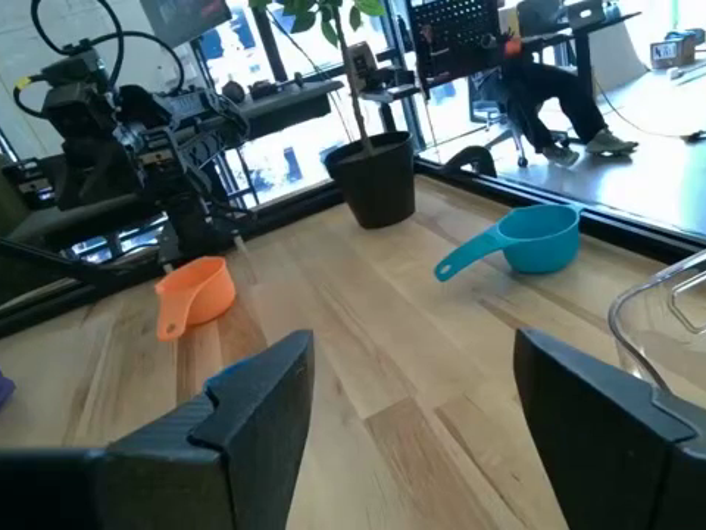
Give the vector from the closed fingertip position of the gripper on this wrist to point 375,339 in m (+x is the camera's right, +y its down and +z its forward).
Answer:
(0.004, 0.045, 0.301)

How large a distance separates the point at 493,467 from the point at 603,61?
3774 mm

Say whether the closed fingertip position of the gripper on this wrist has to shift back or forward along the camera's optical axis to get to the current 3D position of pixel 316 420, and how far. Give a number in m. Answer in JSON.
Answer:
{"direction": "forward", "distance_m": 0.234}

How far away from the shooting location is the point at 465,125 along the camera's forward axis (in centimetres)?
346.7

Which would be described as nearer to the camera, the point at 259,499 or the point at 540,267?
the point at 259,499

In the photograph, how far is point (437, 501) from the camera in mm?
256

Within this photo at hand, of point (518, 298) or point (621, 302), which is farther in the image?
point (518, 298)

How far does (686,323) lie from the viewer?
0.305 m

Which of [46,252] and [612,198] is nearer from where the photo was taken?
[46,252]

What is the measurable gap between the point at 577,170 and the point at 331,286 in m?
2.661

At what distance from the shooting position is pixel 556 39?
7.524 feet

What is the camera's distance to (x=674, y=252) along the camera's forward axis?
37.0 centimetres

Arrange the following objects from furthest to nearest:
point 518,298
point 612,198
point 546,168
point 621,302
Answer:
point 546,168
point 612,198
point 518,298
point 621,302

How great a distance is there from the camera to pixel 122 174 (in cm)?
53.0

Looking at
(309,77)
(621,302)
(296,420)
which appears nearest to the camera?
(296,420)

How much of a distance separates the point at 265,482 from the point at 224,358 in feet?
1.329

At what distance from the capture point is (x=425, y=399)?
0.326m

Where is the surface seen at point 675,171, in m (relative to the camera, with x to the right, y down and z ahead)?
(1.642, -0.475, 2.335)

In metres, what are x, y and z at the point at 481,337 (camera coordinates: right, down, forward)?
(0.101, 0.057, 0.367)

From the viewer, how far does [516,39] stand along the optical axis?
7.326ft

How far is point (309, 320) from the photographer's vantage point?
1.548 ft

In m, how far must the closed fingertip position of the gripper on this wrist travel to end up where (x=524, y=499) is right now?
0.183

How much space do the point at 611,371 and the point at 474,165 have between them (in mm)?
660

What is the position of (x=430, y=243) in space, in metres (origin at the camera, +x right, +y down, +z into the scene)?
(0.089, -0.024, 0.542)

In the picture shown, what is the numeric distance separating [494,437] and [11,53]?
2719 mm

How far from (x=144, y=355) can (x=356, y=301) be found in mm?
233

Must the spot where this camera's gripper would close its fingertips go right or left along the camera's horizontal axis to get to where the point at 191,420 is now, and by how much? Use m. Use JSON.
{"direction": "left", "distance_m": 0.037}
